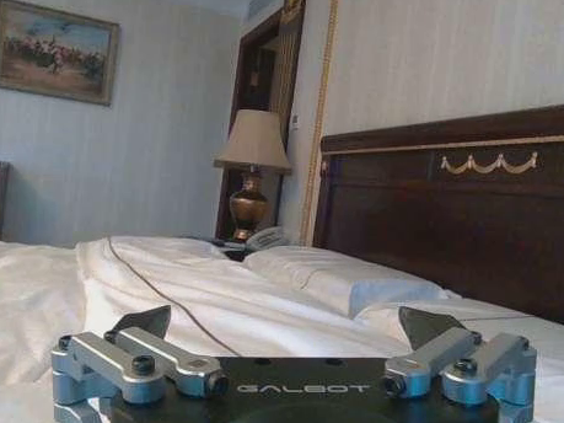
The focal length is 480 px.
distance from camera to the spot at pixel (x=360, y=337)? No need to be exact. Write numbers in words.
Two feet
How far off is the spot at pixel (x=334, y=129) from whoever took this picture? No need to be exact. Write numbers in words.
Eight feet
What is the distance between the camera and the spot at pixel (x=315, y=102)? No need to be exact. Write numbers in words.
Eight feet
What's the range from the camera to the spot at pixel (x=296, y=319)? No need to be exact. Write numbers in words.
Two feet
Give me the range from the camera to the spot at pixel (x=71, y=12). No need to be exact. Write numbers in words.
Eleven feet
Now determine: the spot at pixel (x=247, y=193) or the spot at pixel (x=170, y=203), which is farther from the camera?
The spot at pixel (x=170, y=203)
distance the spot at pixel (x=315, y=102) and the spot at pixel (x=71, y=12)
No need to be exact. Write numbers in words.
Seven feet
